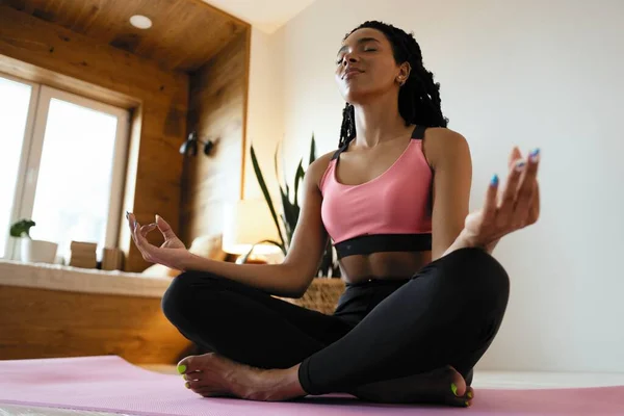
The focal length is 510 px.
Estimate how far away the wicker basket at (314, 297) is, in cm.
213.3
